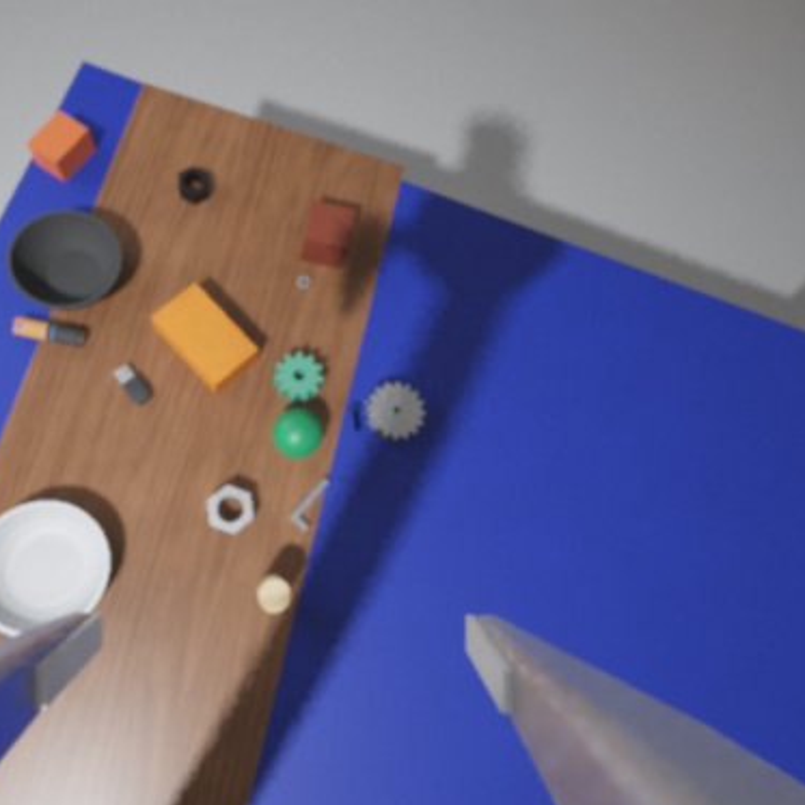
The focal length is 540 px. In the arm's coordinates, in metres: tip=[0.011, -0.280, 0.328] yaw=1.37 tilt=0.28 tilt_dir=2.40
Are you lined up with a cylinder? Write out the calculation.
Cylinder: at (273, 594)
Spot straight below the gripper: (256, 565)
Offset right in the picture ≈ 0.011 m
Offset up in the picture ≈ -0.018 m
Picture right, in the arm's axes = (cos(yaw), sin(yaw)) = (cos(1.37), sin(1.37)) = (0.199, 0.980)
Picture up, in the arm's axes = (-sin(yaw), cos(yaw)) = (-0.980, 0.199)
Move = offset right × picture right + offset up × picture up = 0.011 × (0.199, 0.980) + (-0.018) × (-0.980, 0.199) = (0.020, 0.007) m
New position = tip + move = (0.011, -0.280) + (0.020, 0.007) = (0.031, -0.273) m
Length of the move = √(0.020² + 0.007²) = 0.021 m
Lined up (within 0.02 m)? 0.021 ≥ 0.02, so no
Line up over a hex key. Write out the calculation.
Hex key: at (305, 506)
Spot straight below the gripper: (256, 565)
Offset right in the picture ≈ 0.037 m
Offset up in the picture ≈ 0.045 m
Picture right, in the arm's axes = (cos(yaw), sin(yaw)) = (cos(1.37), sin(1.37)) = (0.199, 0.980)
Picture up, in the arm's axes = (-sin(yaw), cos(yaw)) = (-0.980, 0.199)
Move = offset right × picture right + offset up × picture up = 0.037 × (0.199, 0.980) + 0.045 × (-0.980, 0.199) = (-0.037, 0.045) m
New position = tip + move = (0.011, -0.280) + (-0.037, 0.045) = (-0.026, -0.235) m
Length of the move = √((-0.037)² + 0.045²) = 0.058 m
Already lined up (within 0.02 m)? 0.058 ≥ 0.02, so no
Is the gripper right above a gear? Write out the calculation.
Gear: at (301, 372)
Spot straight below the gripper: (256, 565)
Offset right in the picture ≈ 0.031 m
Offset up in the picture ≈ 0.153 m
Picture right, in the arm's axes = (cos(yaw), sin(yaw)) = (cos(1.37), sin(1.37)) = (0.199, 0.980)
Picture up, in the arm's axes = (-sin(yaw), cos(yaw)) = (-0.980, 0.199)
Move = offset right × picture right + offset up × picture up = 0.031 × (0.199, 0.980) + 0.153 × (-0.980, 0.199) = (-0.144, 0.061) m
New position = tip + move = (0.011, -0.280) + (-0.144, 0.061) = (-0.133, -0.219) m
Length of the move = √((-0.144)² + 0.061²) = 0.156 m
Lined up (within 0.02 m)? 0.156 ≥ 0.02, so no
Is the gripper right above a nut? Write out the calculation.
Nut: at (225, 495)
Spot straight below the gripper: (256, 565)
Offset right in the picture ≈ -0.025 m
Offset up in the picture ≈ 0.052 m
Picture right, in the arm's axes = (cos(yaw), sin(yaw)) = (cos(1.37), sin(1.37)) = (0.199, 0.980)
Picture up, in the arm's axes = (-sin(yaw), cos(yaw)) = (-0.980, 0.199)
Move = offset right × picture right + offset up × picture up = -0.025 × (0.199, 0.980) + 0.052 × (-0.980, 0.199) = (-0.056, -0.014) m
New position = tip + move = (0.011, -0.280) + (-0.056, -0.014) = (-0.045, -0.294) m
Length of the move = √((-0.056)² + (-0.014)²) = 0.058 m
Lined up (within 0.02 m)? 0.058 ≥ 0.02, so no
